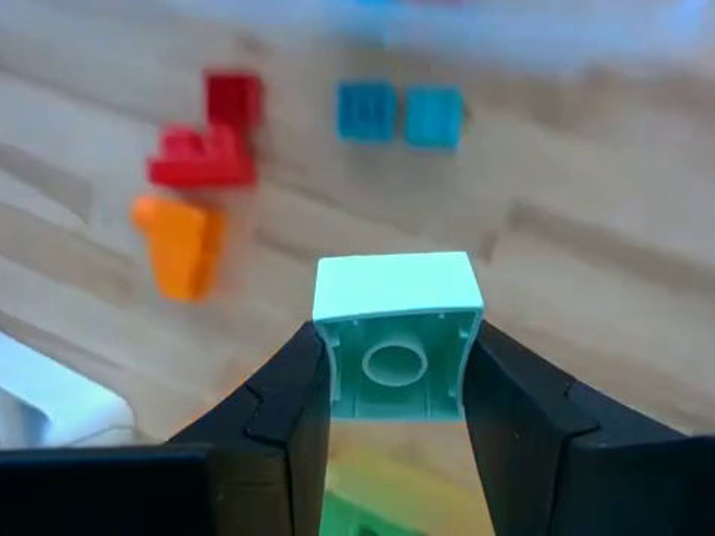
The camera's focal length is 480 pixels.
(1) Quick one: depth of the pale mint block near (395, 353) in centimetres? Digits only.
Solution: 9.9
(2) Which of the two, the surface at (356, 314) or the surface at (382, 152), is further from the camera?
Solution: surface at (382, 152)
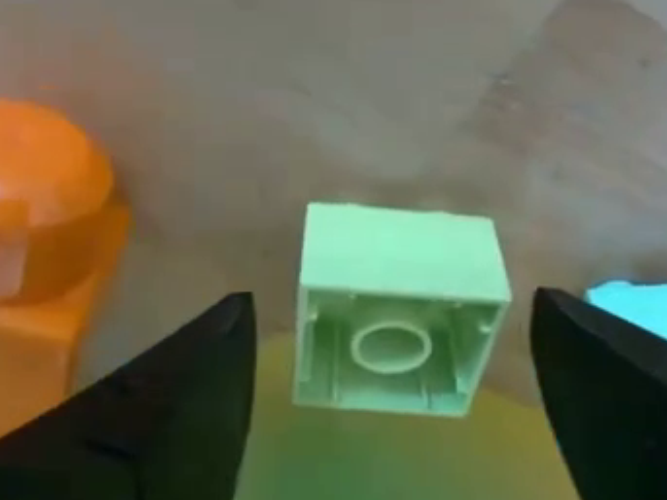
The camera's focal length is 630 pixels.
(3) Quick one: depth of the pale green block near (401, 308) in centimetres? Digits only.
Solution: 10.1
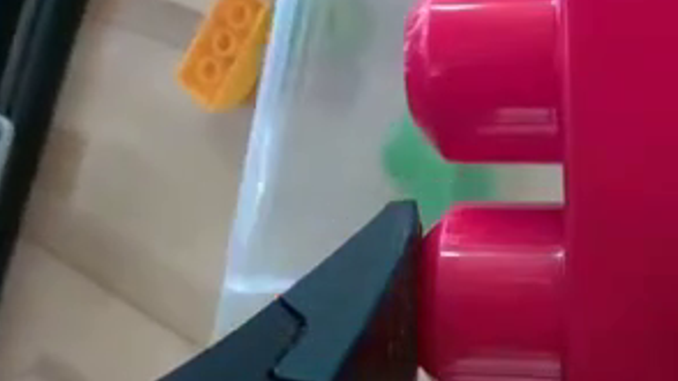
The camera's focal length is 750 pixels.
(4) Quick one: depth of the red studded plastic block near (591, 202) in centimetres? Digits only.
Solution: 8.2
